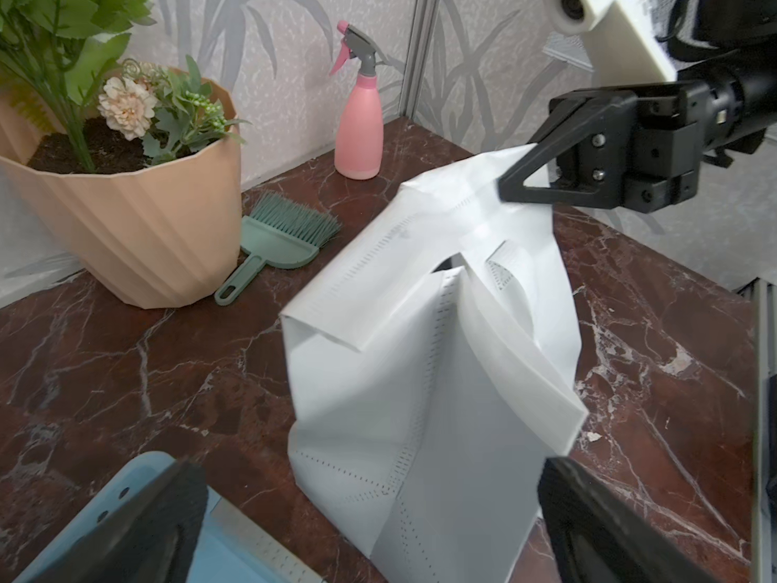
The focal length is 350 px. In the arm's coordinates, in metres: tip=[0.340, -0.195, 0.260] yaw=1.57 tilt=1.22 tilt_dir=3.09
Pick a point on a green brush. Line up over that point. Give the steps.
Green brush: pixel (284, 231)
Spot straight below the gripper: (334, 575)
Error right in the image ≈ -0.094 m
Error up in the image ≈ 0.359 m
Image right, in the arm's axes = (cos(yaw), sin(yaw)) = (cos(1.57), sin(1.57)) = (0.001, 1.000)
Image up, in the arm's axes = (-sin(yaw), cos(yaw)) = (-1.000, 0.001)
Move = error right · image right + error up · image up = -0.094 · (0.001, 1.000) + 0.359 · (-1.000, 0.001) = (-0.359, -0.094) m
Target = tip + move = (0.340, -0.195) + (-0.359, -0.094) = (-0.019, -0.289) m
Distance to move = √((-0.359)² + (-0.094)²) = 0.371 m
Already lined up (within 0.02 m)? 0.371 ≥ 0.02, so no
